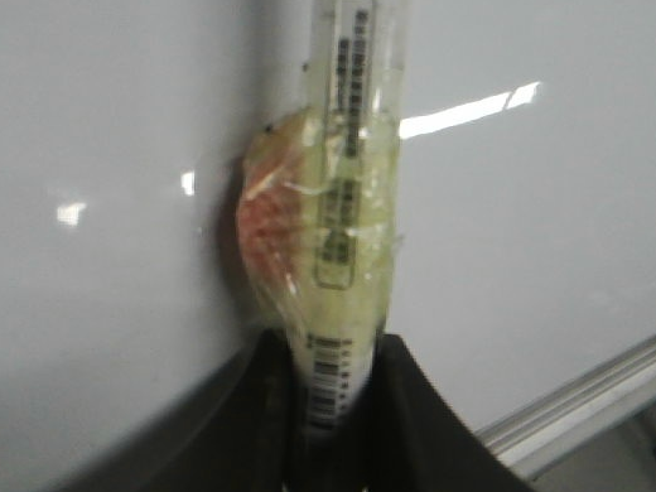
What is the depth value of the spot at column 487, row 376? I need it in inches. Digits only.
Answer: 6.1
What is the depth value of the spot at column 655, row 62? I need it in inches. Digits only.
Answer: 6.2
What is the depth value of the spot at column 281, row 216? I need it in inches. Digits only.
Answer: 3.7
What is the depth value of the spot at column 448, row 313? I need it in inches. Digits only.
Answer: 5.6
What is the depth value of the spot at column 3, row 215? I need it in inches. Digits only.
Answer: 3.5
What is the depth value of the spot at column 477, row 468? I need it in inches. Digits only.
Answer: 2.9
